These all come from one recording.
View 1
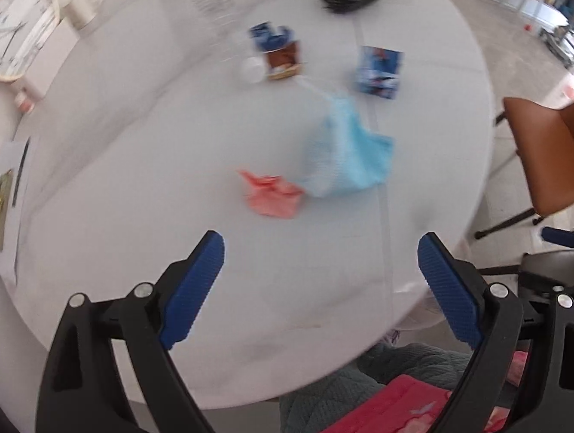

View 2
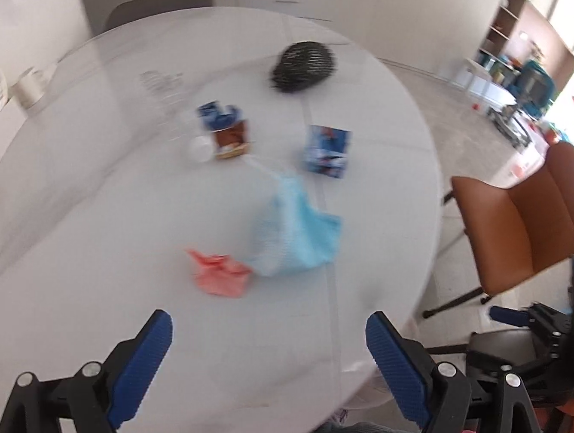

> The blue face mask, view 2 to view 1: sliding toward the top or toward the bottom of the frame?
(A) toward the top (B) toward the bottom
A
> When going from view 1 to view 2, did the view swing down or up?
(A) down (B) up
B
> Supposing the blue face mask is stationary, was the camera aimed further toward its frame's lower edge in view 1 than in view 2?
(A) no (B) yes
B
